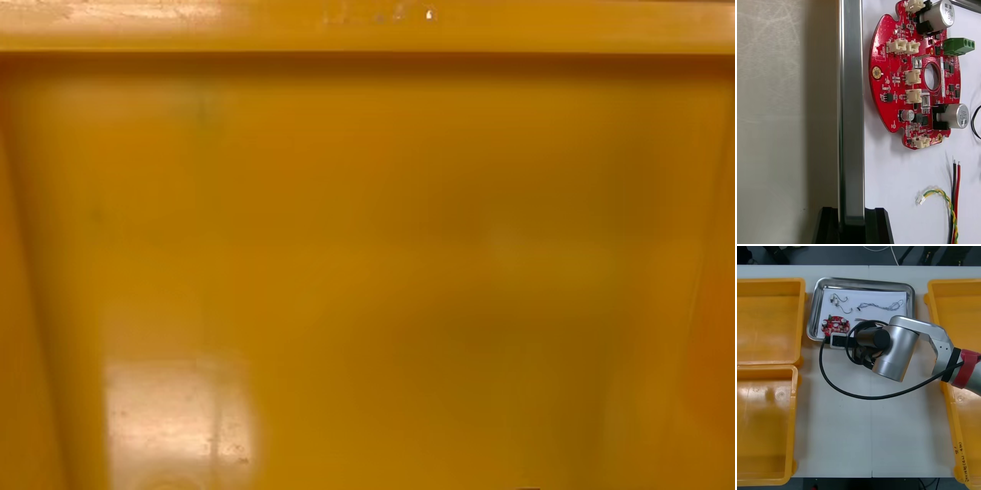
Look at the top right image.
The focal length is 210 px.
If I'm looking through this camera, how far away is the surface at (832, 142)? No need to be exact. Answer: It's 12 centimeters away.
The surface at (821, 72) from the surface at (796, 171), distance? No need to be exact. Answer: Around 6 centimeters.
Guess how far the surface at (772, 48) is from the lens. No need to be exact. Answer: Looks like 11 centimeters.
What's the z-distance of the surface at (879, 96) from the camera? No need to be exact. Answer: Estimated at 14 centimeters.
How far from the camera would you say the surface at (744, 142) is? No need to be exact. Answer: Its depth is about 10 centimeters.
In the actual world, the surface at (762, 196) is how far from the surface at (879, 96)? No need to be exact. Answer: Straight line: 9 centimeters.
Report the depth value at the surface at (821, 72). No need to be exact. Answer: I'd say 12 centimeters.
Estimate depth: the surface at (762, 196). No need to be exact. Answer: 11 centimeters, roughly.
